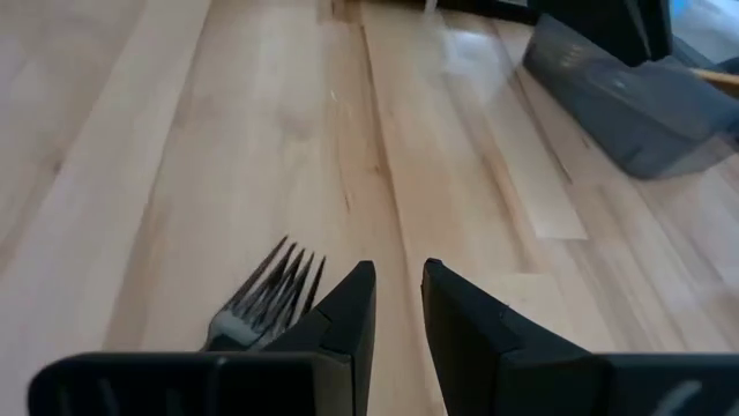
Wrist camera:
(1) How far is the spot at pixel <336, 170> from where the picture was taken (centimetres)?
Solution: approx. 23.8 centimetres
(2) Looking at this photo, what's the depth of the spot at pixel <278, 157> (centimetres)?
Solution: approx. 23.4 centimetres
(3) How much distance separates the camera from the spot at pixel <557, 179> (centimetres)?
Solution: approx. 28.3 centimetres
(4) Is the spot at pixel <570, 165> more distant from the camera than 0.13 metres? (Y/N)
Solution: Y
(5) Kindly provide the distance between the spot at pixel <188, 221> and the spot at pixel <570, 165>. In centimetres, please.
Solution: approx. 27.8 centimetres
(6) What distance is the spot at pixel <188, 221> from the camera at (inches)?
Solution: approx. 7.6 inches
